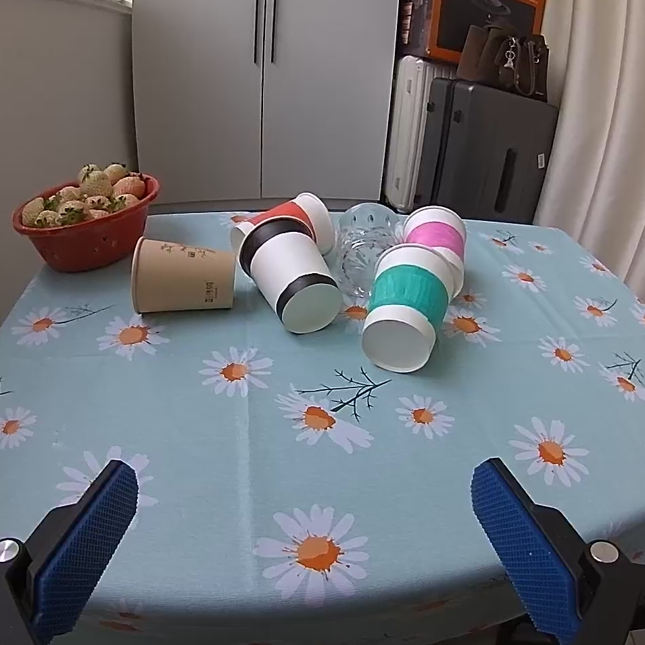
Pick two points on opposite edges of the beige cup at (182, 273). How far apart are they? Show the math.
True span: about 5.6 cm
Edge pixels: (181, 309), (184, 245)
Apparent span = sqrt((184 - 181)^2 + (309 - 245)^2) = 64 px
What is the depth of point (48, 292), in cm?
39.2
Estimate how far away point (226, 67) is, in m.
1.284
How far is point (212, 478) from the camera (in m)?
0.242
